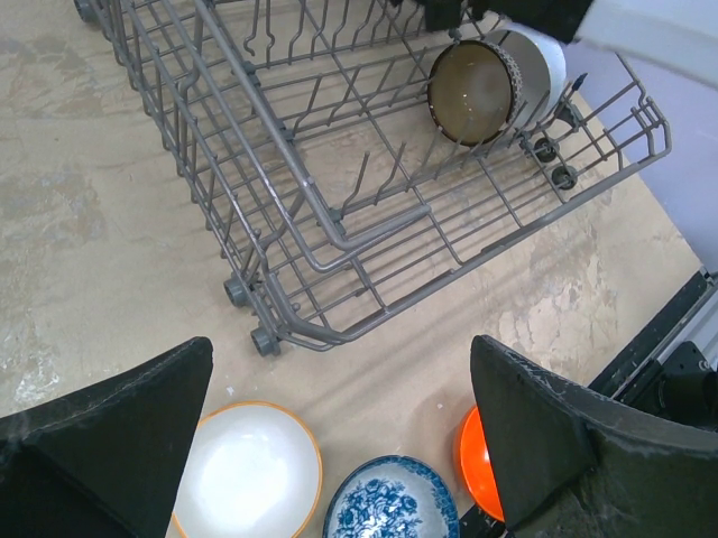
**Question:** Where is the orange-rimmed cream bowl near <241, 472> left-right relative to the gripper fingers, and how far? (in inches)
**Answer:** left: 3.7 in

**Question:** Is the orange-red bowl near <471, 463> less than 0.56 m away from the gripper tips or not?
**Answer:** yep

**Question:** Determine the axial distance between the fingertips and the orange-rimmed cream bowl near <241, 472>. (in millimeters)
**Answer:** 39 mm

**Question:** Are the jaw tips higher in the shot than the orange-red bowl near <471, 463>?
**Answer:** yep

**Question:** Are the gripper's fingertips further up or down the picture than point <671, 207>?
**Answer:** down

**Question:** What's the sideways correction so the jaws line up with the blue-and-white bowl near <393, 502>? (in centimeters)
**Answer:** right: 3.4 cm

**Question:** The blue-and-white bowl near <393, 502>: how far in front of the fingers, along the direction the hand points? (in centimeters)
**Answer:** 3.0 cm

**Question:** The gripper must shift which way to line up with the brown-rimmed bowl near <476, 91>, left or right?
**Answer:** right

